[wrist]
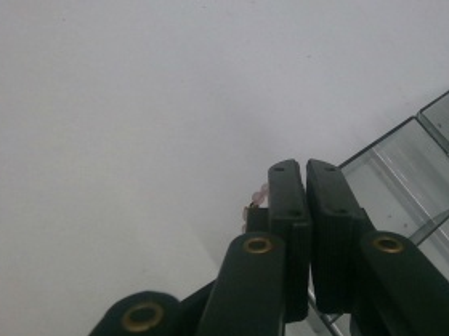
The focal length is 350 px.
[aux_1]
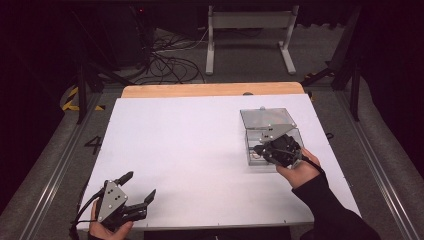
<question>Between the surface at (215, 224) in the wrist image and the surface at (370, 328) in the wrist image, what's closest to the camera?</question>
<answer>the surface at (370, 328) in the wrist image</answer>
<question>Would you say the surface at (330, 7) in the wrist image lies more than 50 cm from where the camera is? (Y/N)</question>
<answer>N</answer>
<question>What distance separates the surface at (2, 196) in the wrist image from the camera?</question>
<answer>21.2 cm</answer>
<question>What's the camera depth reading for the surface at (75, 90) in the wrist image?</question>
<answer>24.2 cm</answer>
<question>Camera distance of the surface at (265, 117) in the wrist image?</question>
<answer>24.5 cm</answer>
